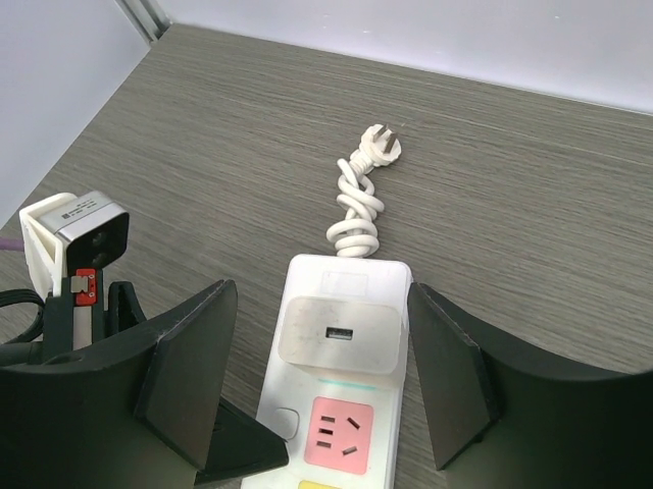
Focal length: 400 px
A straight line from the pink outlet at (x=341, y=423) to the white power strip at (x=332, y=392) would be 0.016 metres long.
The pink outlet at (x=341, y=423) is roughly 0.032 metres across.
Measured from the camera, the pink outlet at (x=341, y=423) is 0.211 metres away.
